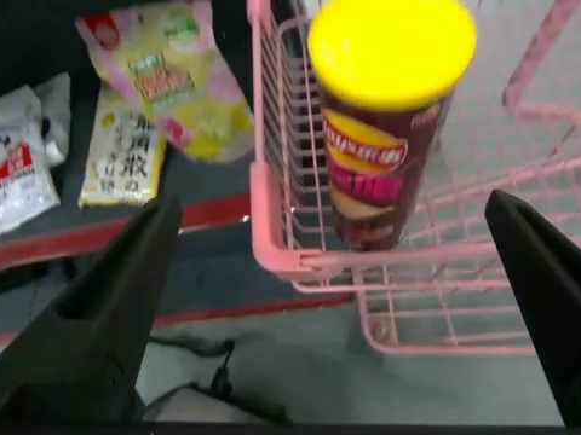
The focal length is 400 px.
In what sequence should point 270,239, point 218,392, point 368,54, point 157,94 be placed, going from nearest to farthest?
point 368,54 → point 270,239 → point 157,94 → point 218,392

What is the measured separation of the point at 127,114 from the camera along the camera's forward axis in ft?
1.996

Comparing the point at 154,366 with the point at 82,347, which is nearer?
the point at 82,347

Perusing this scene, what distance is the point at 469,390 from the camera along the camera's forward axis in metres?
0.813

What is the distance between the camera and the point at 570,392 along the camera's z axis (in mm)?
82

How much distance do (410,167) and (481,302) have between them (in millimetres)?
725

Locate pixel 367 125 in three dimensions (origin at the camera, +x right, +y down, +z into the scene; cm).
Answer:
(3.3, -4.0, 17.0)

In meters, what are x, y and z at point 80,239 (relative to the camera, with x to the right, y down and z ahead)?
(-0.319, 0.034, 0.611)

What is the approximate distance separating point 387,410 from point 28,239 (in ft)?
2.476

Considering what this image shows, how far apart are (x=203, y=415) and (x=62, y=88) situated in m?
0.630

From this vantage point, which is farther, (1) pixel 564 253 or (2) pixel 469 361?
(2) pixel 469 361

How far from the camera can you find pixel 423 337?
0.815 metres

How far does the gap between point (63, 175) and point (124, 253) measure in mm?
633

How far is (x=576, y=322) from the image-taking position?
7.9 cm

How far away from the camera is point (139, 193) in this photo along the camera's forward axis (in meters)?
0.561

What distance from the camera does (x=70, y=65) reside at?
68.6cm

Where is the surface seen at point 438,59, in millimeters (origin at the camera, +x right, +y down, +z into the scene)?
(56, -60, 149)

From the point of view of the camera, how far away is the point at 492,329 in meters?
0.800

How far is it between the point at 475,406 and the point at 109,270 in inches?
35.64

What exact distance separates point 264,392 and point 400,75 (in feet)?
3.016

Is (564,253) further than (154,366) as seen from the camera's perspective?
No

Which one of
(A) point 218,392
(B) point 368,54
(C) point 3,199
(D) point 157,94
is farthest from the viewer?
(A) point 218,392

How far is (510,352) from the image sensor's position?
74.3 centimetres
